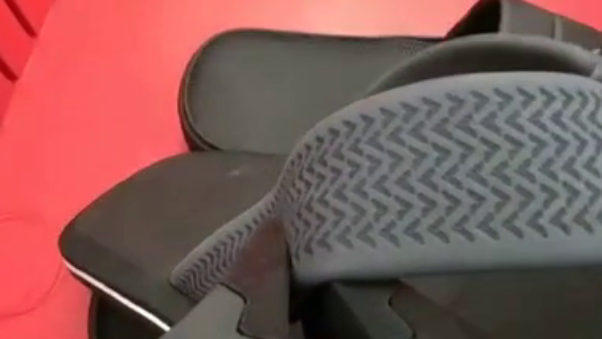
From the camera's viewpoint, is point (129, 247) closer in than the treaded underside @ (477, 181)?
no
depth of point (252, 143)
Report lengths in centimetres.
24.2 cm
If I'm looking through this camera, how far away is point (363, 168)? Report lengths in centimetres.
8.9 cm
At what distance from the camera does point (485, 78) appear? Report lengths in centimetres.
8.7 cm
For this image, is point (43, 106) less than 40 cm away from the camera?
yes
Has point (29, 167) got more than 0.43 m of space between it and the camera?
no
